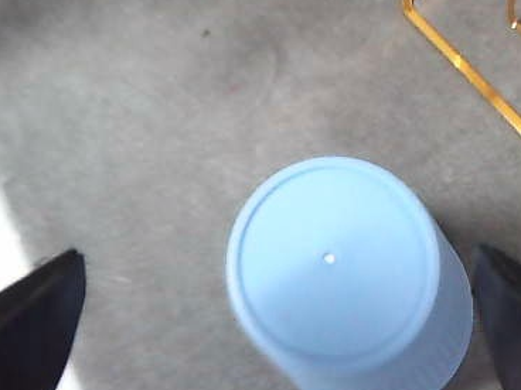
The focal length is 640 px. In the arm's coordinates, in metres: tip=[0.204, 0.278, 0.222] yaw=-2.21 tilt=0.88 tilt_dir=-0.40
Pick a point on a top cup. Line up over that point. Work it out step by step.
Top cup: pixel (331, 266)
Where the gripper would land: (354, 336)
Error right in the image ≈ -0.006 m
Error up in the image ≈ 0.022 m
Image right, in the arm's axes = (cos(yaw), sin(yaw)) = (cos(-2.21), sin(-2.21)) = (-0.597, -0.803)
Image up, in the arm's axes = (-sin(yaw), cos(yaw)) = (0.803, -0.597)
Move = error right × image right + error up × image up = -0.006 × (-0.597, -0.803) + 0.022 × (0.803, -0.597) = (0.021, -0.008) m
New position = tip + move = (0.204, 0.278) + (0.021, -0.008) = (0.225, 0.270) m
Length of the move = √(0.021² + (-0.008)²) = 0.022 m
Lined up before the move (within 0.02 m)? 0.022 ≥ 0.02, so no
